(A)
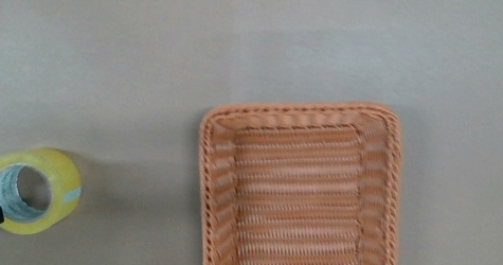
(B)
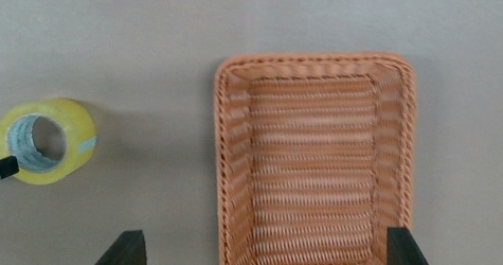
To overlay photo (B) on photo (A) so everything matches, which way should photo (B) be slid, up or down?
Down
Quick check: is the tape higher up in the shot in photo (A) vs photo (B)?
No
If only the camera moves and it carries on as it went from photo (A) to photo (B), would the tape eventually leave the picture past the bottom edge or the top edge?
The top edge
